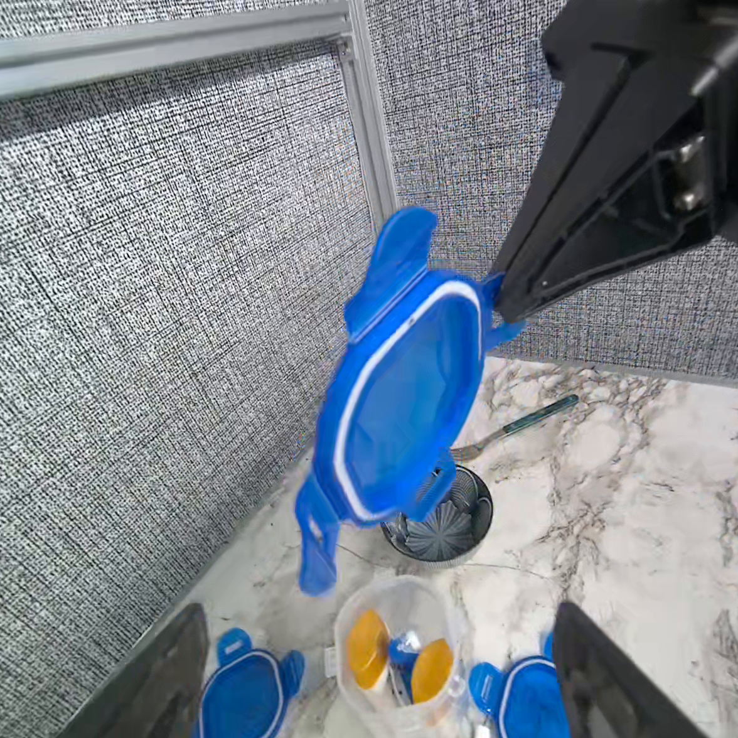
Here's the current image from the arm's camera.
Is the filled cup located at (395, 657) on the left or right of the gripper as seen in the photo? right
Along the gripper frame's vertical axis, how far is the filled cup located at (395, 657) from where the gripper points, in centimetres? down: 16
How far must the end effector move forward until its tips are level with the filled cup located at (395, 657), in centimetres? 9
